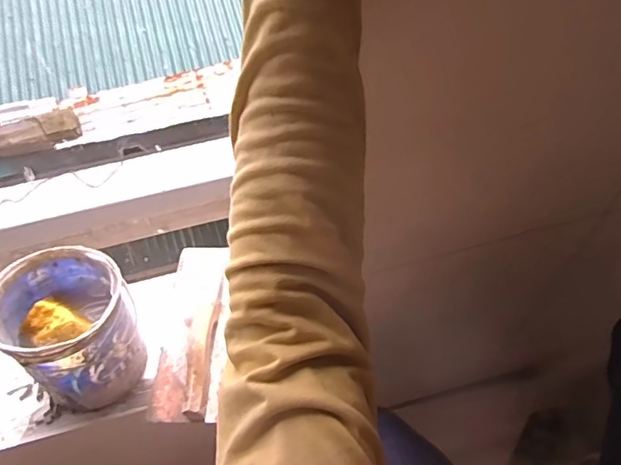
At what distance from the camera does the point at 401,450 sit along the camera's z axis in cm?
67.7

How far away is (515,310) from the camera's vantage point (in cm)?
126.1

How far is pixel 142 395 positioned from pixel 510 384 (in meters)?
0.95

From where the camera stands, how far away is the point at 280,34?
10.02 inches

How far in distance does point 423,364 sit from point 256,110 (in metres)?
1.20

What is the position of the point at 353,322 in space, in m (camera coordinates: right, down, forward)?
(0.024, 0.051, 0.291)

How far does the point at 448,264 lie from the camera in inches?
50.43

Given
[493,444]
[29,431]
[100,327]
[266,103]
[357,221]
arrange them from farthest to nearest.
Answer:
[493,444] → [29,431] → [100,327] → [357,221] → [266,103]

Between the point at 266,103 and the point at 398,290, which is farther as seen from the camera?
the point at 398,290

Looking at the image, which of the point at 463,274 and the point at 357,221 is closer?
the point at 357,221

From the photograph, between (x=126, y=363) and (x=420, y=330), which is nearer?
(x=126, y=363)

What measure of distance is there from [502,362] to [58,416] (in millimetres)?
1011

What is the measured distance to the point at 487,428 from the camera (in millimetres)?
1372

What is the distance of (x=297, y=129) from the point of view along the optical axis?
266 millimetres

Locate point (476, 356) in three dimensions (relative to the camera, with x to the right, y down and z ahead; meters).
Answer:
(0.419, 0.313, 1.311)

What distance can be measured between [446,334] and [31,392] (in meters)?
0.94

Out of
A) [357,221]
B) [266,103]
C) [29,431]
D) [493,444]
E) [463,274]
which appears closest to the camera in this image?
[266,103]

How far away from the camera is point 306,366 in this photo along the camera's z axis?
26.9 centimetres

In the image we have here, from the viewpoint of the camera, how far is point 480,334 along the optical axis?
1299mm

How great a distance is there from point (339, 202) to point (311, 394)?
0.10 metres

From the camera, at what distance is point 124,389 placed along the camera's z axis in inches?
31.10

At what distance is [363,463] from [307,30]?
0.690 feet

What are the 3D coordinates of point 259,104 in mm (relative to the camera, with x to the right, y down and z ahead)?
(-26, -65, 267)
